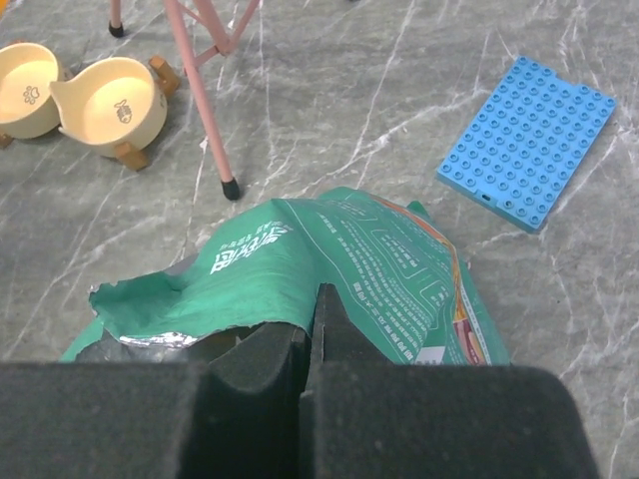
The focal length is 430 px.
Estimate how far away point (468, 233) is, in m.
0.495
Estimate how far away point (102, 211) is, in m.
0.559
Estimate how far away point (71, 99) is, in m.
0.557
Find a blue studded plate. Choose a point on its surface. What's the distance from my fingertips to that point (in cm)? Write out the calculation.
Where the fingertips would meet: pixel (316, 292), depth: about 14.9 cm
Blue studded plate: pixel (511, 162), depth: about 49.5 cm
Forward = object depth - fingertip depth = 49.5 - 14.9 = 34.6 cm
Right of the fingertips: about 21.0 cm
Down from the fingertips: about -10.5 cm
Distance = sqrt(forward^2 + right^2 + down^2) = sqrt(34.6^2 + 21.0^2 + (-10.5)^2) = 41.8 cm
